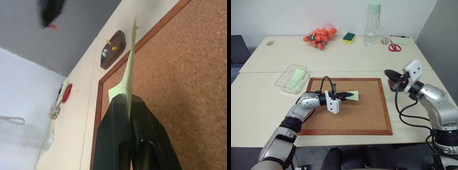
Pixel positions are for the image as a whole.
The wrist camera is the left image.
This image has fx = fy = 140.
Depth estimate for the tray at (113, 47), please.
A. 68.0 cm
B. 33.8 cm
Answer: B
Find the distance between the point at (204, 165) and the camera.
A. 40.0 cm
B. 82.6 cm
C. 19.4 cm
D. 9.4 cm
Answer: D
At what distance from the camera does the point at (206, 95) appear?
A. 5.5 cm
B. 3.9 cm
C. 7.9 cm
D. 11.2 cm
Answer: D
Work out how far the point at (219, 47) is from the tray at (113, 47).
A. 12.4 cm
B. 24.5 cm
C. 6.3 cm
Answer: B
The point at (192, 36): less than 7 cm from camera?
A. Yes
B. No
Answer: B
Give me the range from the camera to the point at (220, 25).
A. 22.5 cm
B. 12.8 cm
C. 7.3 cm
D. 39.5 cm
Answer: B
